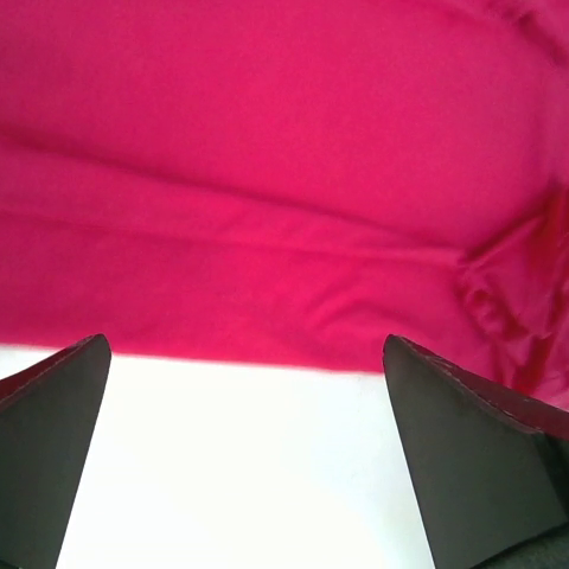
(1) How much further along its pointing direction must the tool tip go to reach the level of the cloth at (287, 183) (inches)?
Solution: It's 6.2 inches.
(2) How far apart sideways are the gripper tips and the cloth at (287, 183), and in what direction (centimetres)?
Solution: About 2.9 centimetres to the right.
